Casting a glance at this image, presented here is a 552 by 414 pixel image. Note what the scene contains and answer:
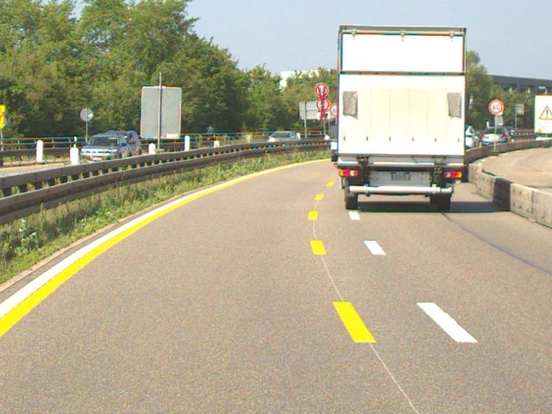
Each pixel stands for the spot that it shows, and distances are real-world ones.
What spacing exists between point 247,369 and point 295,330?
3.21m

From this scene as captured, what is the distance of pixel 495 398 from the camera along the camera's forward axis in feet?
47.4

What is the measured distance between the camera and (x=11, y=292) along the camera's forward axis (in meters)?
22.9

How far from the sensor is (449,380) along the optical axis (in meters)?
15.3

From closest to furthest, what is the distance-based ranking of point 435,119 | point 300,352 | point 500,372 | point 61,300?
point 500,372 < point 300,352 < point 61,300 < point 435,119

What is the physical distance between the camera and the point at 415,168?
43611mm

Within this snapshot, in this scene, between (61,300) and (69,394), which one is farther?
(61,300)

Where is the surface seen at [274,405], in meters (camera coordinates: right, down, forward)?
(-0.01, 1.11, 13.83)

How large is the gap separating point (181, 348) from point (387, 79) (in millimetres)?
26452

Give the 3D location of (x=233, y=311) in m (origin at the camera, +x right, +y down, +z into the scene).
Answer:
(-0.37, 0.90, 21.19)

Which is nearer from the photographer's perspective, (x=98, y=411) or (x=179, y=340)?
(x=98, y=411)

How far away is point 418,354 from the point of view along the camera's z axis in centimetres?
1728

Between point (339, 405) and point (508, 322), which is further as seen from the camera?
point (508, 322)

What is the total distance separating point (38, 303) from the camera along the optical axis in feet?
72.6

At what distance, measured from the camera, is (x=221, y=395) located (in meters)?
14.4

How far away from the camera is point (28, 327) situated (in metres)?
19.4

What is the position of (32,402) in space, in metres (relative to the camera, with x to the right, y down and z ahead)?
(-1.39, 1.11, 13.94)

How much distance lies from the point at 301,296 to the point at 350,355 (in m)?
6.25

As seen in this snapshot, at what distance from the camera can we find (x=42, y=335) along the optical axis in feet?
61.4

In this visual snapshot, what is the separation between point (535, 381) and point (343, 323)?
4.71 meters

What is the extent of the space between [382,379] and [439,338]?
3068 millimetres

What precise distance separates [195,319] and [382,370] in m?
4.59

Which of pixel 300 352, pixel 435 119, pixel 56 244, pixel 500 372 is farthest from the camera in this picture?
pixel 435 119
